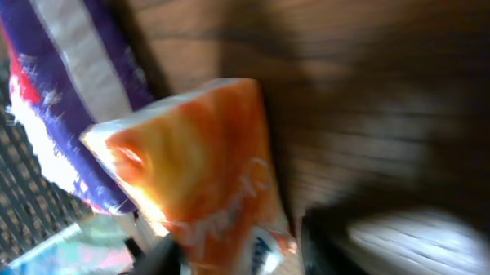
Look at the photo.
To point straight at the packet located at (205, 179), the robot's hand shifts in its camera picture up.
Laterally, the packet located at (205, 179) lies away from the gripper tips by 0.8cm to the left.
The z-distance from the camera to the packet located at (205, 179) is 7.5cm.
